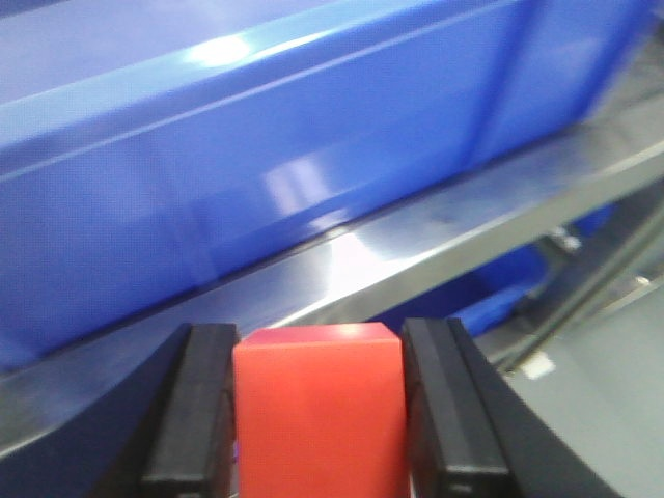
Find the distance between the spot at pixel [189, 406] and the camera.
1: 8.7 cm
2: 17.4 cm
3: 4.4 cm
1
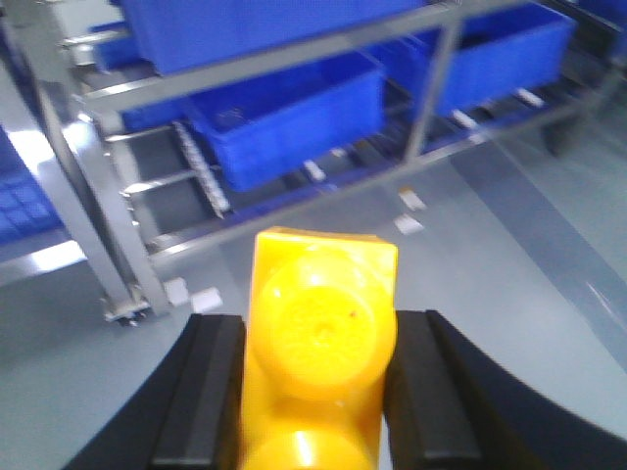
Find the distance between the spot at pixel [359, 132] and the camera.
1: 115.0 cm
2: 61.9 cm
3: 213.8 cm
1
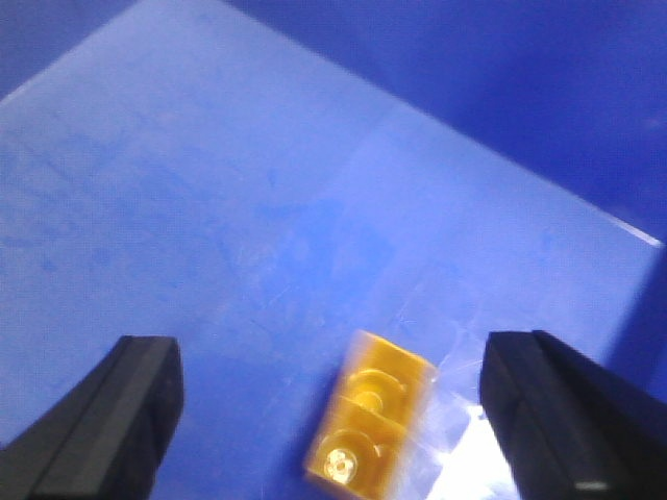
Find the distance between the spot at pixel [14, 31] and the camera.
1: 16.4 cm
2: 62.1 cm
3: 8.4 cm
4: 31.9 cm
4
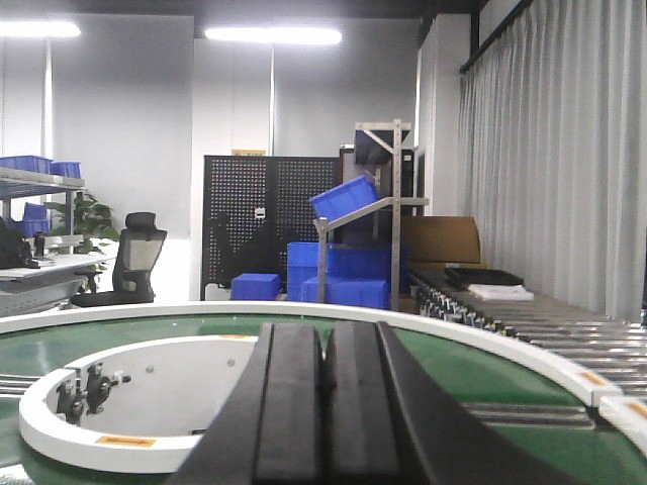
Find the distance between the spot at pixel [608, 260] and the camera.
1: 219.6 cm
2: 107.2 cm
1
